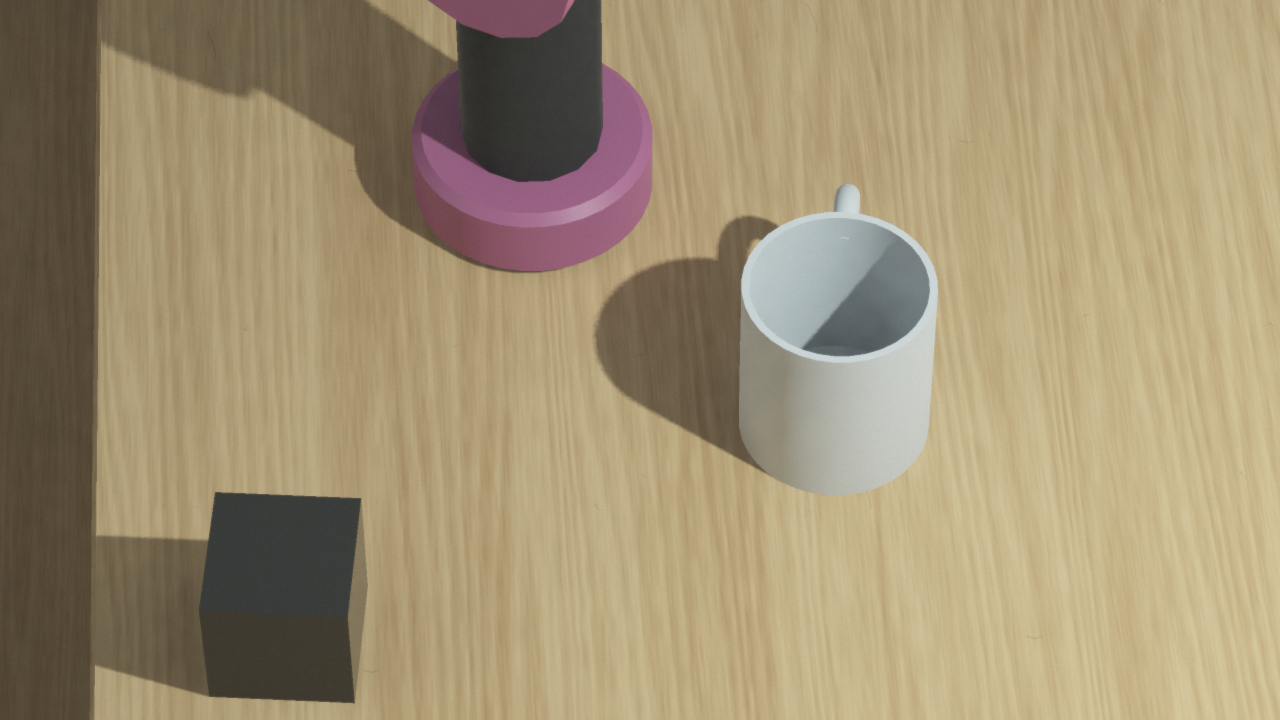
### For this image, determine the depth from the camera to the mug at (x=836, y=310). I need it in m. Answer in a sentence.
By my estimate, the mug at (x=836, y=310) is 1.97 m from the camera.

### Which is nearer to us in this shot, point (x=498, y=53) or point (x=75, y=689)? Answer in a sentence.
Comparing how far point (x=498, y=53) and point (x=75, y=689) are from the camera, the nearer is point (x=498, y=53).

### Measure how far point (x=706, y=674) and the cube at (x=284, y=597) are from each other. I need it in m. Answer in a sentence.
Point (x=706, y=674) and the cube at (x=284, y=597) are 0.17 m apart.

